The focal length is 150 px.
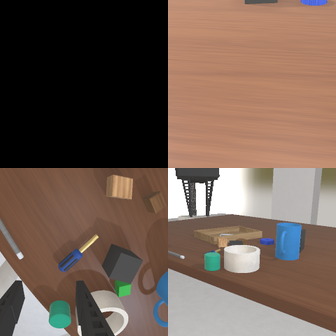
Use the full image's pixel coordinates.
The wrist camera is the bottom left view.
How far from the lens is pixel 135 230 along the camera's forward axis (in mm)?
230

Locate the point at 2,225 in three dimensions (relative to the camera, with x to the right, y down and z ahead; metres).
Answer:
(-0.118, -0.039, 0.186)

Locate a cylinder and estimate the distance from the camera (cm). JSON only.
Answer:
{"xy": [59, 314], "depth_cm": 22.0}

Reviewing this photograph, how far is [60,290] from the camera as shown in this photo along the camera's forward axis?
24.8 centimetres

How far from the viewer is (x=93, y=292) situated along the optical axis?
258 millimetres

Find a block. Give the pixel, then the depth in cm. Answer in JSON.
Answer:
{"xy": [121, 264], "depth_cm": 20.1}

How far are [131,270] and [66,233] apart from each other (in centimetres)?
11.2

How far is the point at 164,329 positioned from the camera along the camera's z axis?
359 mm

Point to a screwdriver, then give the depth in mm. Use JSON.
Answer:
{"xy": [75, 255], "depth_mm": 212}

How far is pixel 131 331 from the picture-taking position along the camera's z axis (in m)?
0.326

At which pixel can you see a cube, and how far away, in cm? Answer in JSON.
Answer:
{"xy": [119, 187], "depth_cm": 17.4}

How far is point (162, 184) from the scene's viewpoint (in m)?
0.209

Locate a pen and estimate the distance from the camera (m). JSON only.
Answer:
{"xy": [5, 231], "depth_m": 0.189}

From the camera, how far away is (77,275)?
24.2 centimetres

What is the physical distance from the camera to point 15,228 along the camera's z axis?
198 mm

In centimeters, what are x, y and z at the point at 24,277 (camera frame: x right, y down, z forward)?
(-10.0, 4.3, 22.8)
